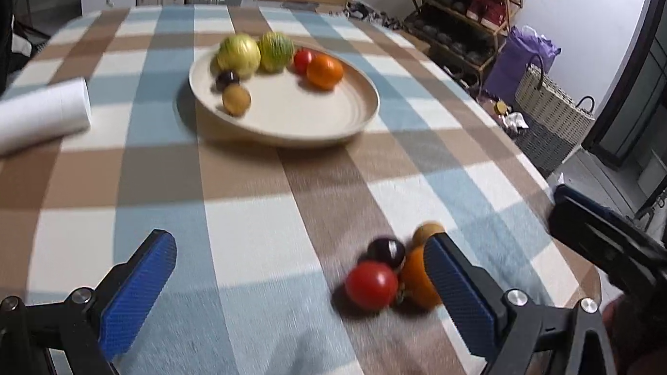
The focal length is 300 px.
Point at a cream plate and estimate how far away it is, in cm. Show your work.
Location: (289, 112)
Edge pixels: (195, 95), (378, 106)
Size in the image = √((378 − 195)² + (106 − 95)²) = 183 px
True size ≈ 21.5 cm
Distance from the camera = focal length × true size ÷ size in the image = 300 × 21.5 ÷ 183 = 35.2 cm
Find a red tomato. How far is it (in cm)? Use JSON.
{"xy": [370, 285], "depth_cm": 17.3}
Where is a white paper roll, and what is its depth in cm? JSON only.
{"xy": [58, 110], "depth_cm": 22.4}
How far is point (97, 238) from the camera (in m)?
0.182
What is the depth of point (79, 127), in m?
0.249
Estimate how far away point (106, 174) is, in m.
0.227
